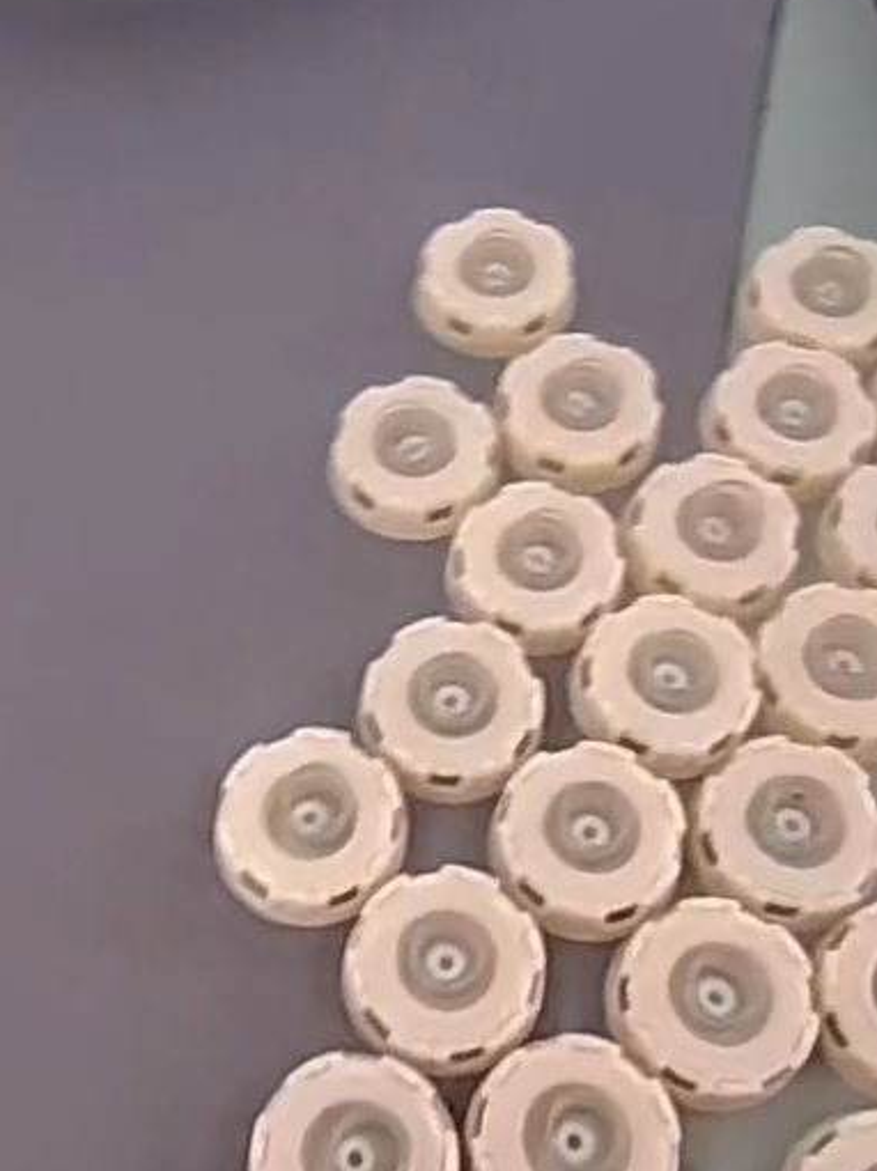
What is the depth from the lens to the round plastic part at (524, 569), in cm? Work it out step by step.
Edge pixels: (444, 568), (625, 568)
Physical span across the view ≈ 6.7 cm
Span in pixels = 625 - 444 = 181 px
Focal length ≈ 1430 px
Distance = focal length × physical span / span in pixels = 1430 × 6.7 / 181 = 52.9 cm
